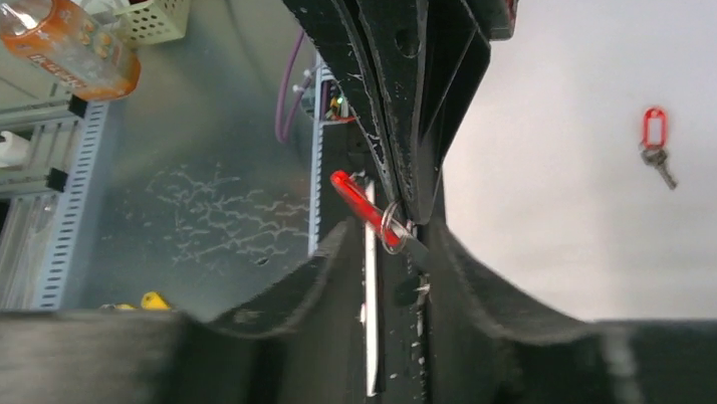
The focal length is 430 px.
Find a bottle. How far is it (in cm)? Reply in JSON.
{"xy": [50, 34], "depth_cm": 52.9}
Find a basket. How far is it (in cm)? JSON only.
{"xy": [154, 19], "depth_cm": 63.0}
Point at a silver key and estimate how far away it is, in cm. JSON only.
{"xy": [654, 155], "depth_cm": 48.6}
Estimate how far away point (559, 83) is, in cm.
54.1
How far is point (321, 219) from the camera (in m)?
0.525
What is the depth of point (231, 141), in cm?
59.0
